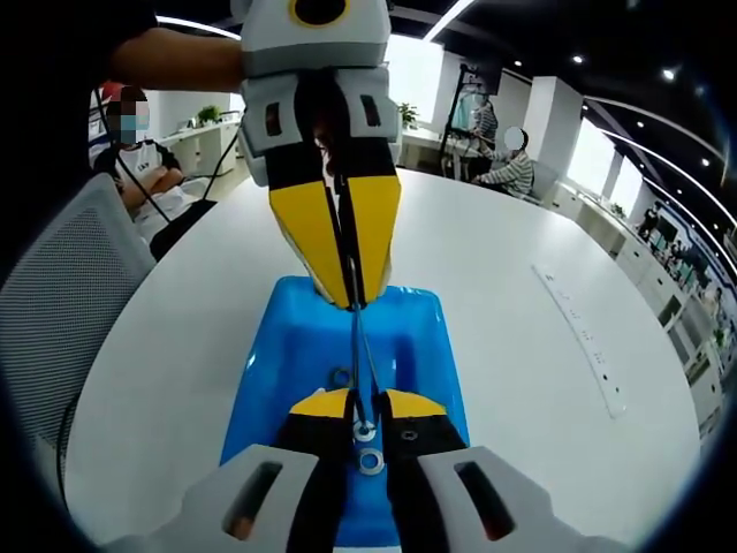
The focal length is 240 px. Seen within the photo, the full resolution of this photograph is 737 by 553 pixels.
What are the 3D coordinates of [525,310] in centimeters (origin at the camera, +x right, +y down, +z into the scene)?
(20.0, 3.8, 26.7)

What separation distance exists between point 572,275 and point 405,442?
504 millimetres

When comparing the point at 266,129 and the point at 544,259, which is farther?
the point at 544,259

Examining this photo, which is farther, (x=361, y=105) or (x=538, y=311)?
(x=538, y=311)

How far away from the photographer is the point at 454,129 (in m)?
1.487

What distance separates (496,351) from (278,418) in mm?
205

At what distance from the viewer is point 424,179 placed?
0.636 meters

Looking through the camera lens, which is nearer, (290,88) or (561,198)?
(290,88)

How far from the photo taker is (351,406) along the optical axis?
0.093m

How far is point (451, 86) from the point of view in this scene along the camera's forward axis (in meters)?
2.884

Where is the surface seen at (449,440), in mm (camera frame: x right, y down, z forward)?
(25, 51, 63)

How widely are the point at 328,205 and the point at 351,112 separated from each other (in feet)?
0.176

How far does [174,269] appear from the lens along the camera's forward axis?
0.231 m

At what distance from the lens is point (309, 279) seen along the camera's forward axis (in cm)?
17.7

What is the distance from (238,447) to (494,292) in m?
0.310

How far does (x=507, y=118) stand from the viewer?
116.94 inches

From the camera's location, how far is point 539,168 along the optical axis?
1645 millimetres
